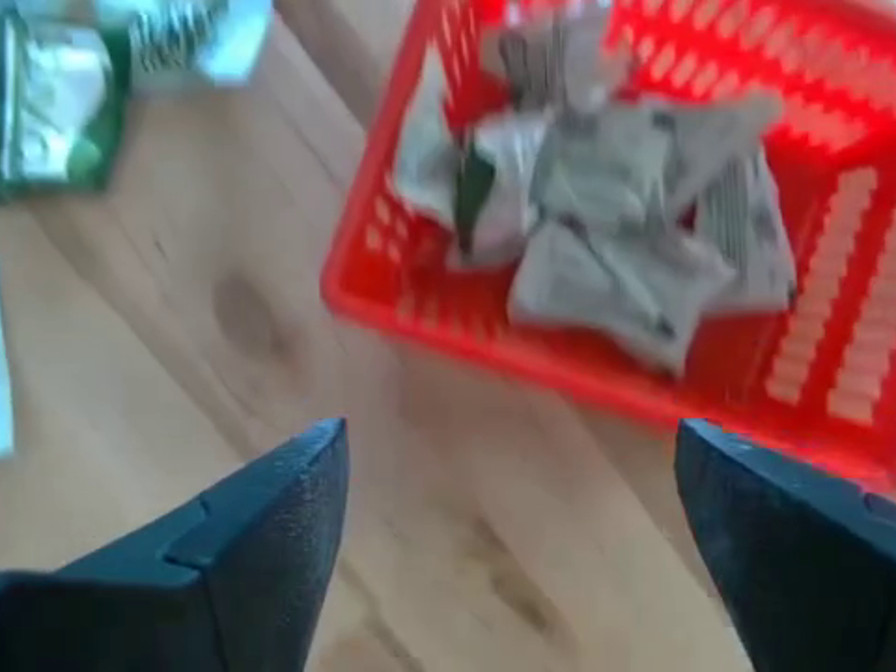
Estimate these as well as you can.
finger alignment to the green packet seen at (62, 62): left: 13.1 centimetres / up: 7.0 centimetres
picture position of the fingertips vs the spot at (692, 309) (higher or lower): lower
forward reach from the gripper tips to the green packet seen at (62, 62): 10.1 centimetres
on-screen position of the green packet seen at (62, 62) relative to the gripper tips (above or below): above
